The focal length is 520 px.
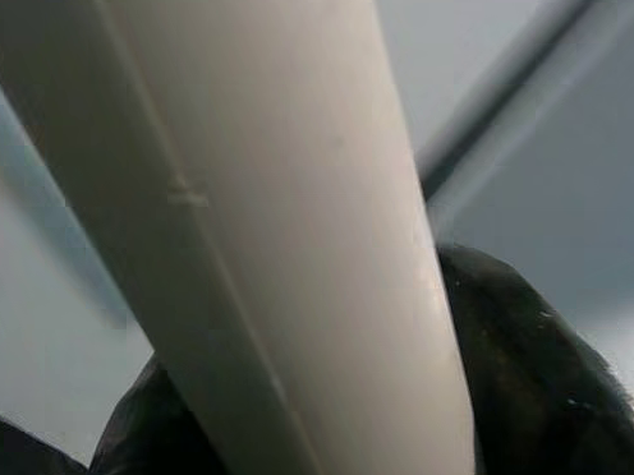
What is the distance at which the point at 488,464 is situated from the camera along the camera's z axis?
64 millimetres

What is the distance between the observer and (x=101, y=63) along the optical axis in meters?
0.044

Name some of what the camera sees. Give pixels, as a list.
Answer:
- white table leg (251, 215)

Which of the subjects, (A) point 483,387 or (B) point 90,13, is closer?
(B) point 90,13

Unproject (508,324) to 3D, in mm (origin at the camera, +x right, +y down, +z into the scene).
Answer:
(23, 10, 63)

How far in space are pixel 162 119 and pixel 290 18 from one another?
1.5cm

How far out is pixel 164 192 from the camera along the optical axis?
0.050 metres

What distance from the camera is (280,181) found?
0.167ft

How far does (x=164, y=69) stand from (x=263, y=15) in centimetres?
1.0

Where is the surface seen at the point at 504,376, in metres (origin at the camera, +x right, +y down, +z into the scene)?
(0.022, 0.016, 0.062)

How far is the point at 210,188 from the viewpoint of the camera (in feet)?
0.161

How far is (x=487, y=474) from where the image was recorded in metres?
0.065

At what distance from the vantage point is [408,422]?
56 millimetres

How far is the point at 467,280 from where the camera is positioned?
0.069m
